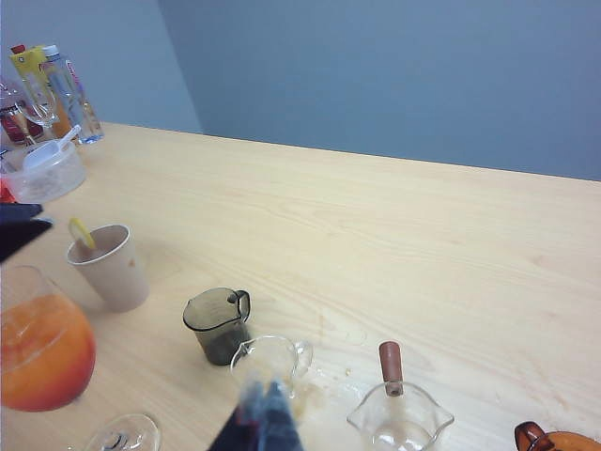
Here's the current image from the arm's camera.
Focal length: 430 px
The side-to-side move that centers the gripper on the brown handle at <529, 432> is 160 millimeters to the right.
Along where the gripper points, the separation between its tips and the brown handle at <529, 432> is 117 millimeters.
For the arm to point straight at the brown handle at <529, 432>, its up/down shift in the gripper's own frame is 194 millimeters down.
